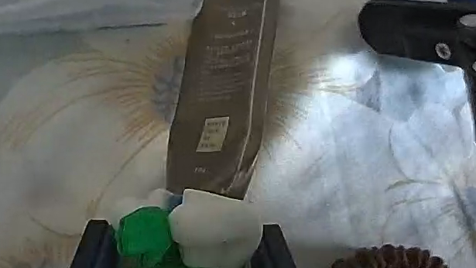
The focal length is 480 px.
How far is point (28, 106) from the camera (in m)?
0.165
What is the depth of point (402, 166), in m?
0.158
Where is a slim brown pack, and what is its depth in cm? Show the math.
Position in the image: (221, 108)
Endpoints: (182, 79), (267, 90)
Apparent size = √((267 - 182)² + (90 - 79)²) = 86 px
True size ≈ 2.8 cm
Distance from the camera = focal length × true size / apparent size = 480 × 2.8 / 86 = 15.6 cm
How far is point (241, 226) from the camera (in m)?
0.114
